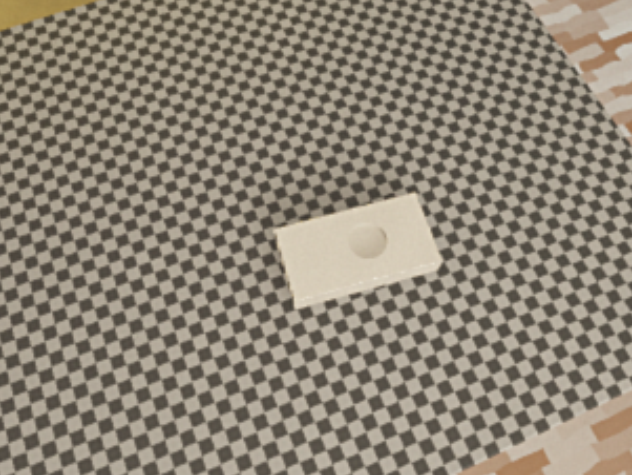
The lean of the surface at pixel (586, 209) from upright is 90 deg.
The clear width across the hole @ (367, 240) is 3.0 centimetres.
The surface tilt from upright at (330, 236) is 90 deg.
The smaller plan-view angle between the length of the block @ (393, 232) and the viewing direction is 72 deg.
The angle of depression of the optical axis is 68 deg.
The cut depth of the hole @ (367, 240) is 0.6 centimetres.
